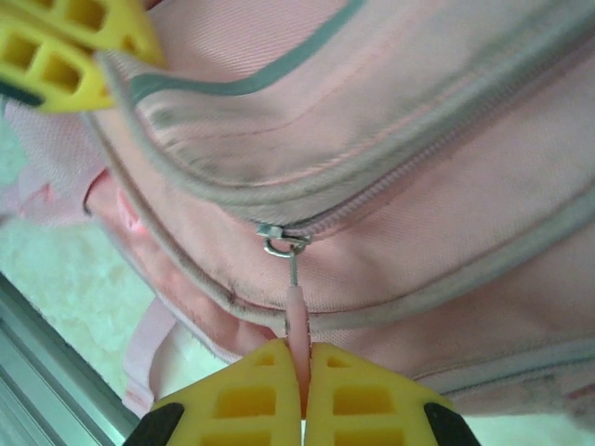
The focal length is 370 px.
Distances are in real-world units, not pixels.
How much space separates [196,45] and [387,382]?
0.452 ft

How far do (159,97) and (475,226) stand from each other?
0.377 feet

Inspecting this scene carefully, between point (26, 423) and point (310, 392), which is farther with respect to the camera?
point (26, 423)

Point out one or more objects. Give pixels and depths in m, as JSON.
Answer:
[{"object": "metal slider", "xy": [282, 240], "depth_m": 0.118}]

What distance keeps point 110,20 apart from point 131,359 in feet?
0.642

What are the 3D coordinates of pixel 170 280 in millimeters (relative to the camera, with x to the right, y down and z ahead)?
(-59, 25, 170)

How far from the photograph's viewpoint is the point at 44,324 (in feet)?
0.909

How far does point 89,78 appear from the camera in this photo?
12.5cm

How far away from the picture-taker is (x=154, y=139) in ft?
0.359

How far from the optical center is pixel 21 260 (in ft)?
0.965

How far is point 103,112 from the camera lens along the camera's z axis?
0.488 feet

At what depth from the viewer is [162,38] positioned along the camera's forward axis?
143 millimetres

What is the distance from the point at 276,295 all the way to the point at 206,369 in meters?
0.123

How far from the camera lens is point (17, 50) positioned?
0.118 meters

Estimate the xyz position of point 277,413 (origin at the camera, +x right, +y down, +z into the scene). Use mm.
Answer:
(-3, 31, 61)

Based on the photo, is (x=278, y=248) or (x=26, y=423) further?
(x=26, y=423)

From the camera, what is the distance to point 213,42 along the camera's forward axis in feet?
0.471

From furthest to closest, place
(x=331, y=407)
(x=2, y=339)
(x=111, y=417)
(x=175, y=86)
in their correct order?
(x=2, y=339)
(x=111, y=417)
(x=175, y=86)
(x=331, y=407)
